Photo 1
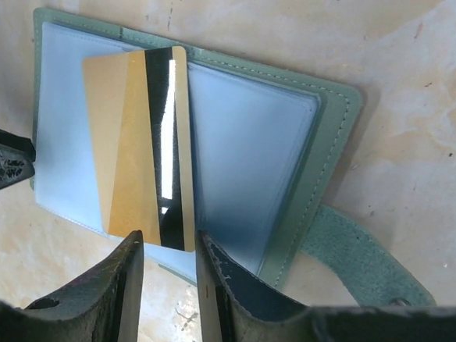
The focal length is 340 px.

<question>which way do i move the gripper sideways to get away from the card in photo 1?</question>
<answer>Right</answer>
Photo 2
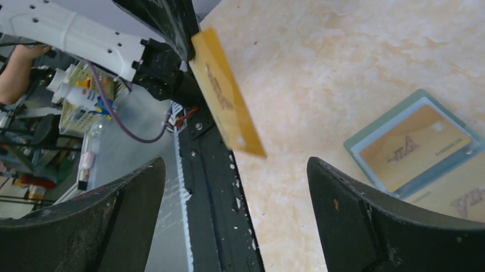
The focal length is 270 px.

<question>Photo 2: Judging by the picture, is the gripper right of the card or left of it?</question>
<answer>Left</answer>
